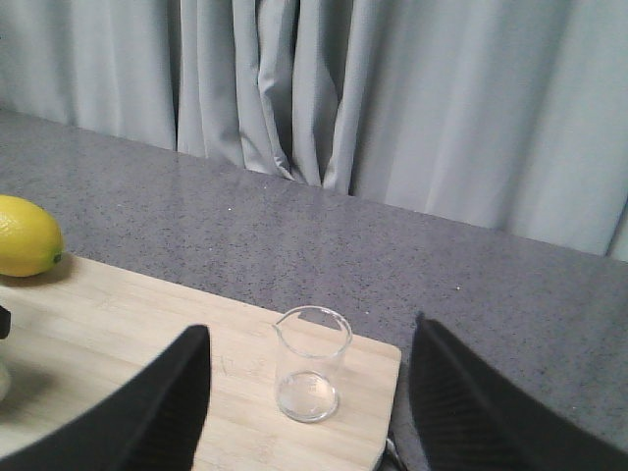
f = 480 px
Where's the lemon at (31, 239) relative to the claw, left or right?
left
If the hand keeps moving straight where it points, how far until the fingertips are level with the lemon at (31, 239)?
26.4 cm
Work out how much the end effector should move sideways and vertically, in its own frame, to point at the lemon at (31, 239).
left by 22.5 cm and down by 7.6 cm
